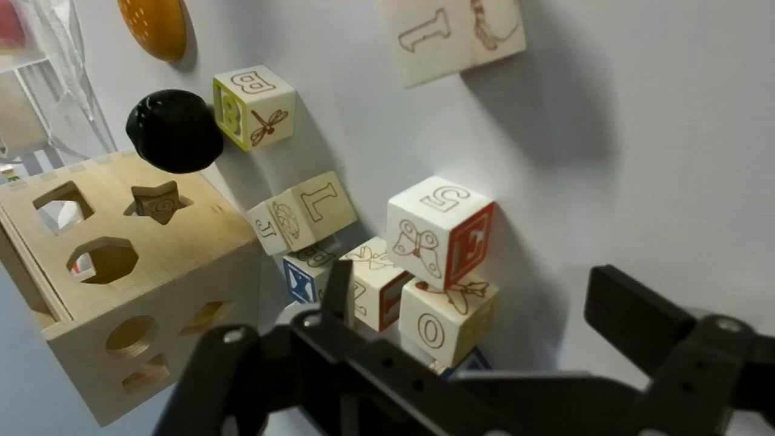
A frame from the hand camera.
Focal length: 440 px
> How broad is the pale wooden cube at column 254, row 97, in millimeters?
Around 46 millimeters across.
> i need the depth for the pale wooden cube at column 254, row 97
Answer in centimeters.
Its depth is about 22.1 centimeters.
